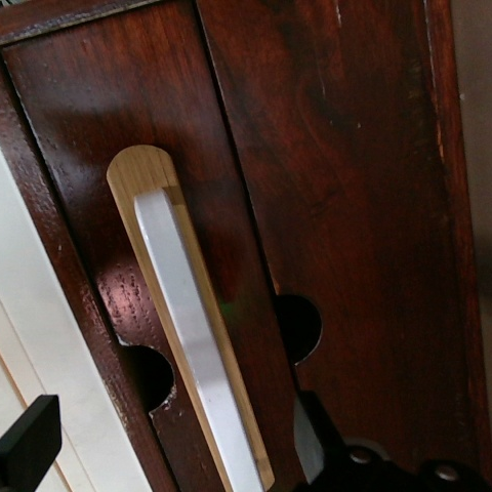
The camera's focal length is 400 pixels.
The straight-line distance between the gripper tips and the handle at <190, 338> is 1.7 cm.
